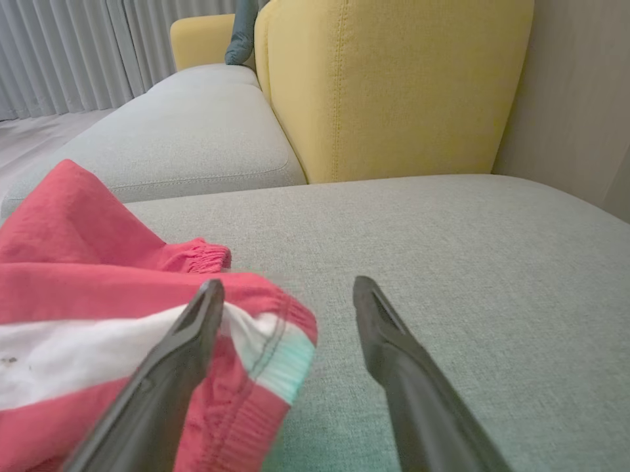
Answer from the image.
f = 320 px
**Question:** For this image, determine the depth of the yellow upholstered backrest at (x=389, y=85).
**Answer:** Close to 0.481 m.

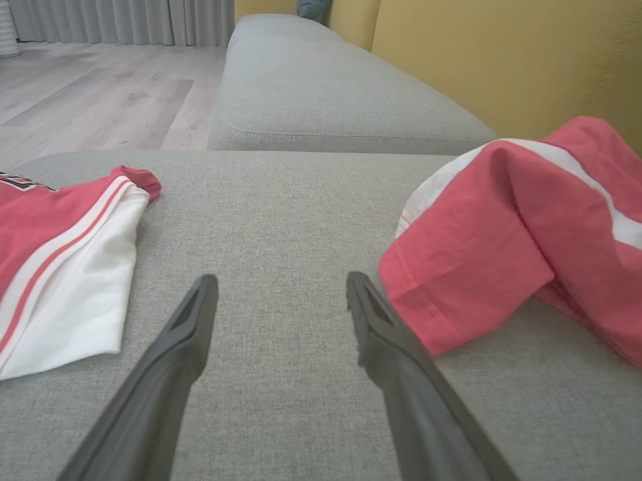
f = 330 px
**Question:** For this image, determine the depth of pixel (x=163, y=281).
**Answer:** Close to 0.197 m.

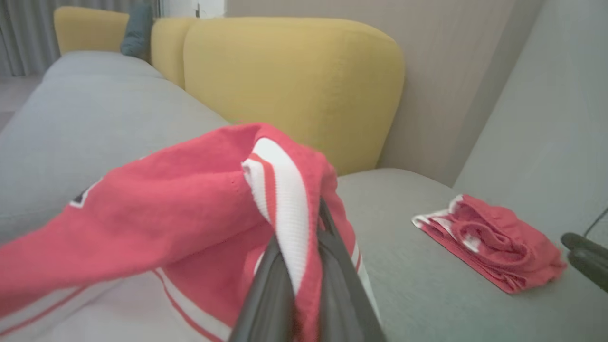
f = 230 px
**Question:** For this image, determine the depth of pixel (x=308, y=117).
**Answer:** Close to 0.547 m.

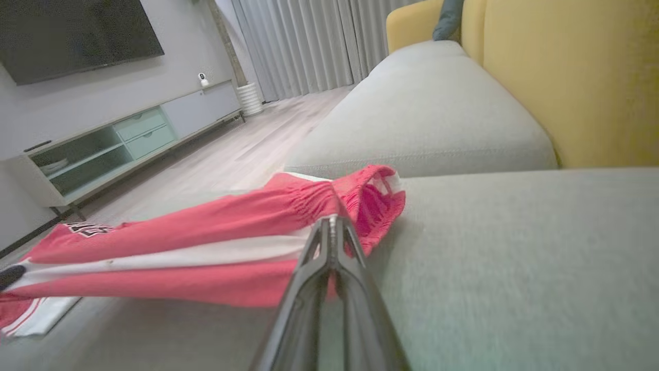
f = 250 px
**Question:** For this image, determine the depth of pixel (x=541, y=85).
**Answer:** Close to 0.507 m.

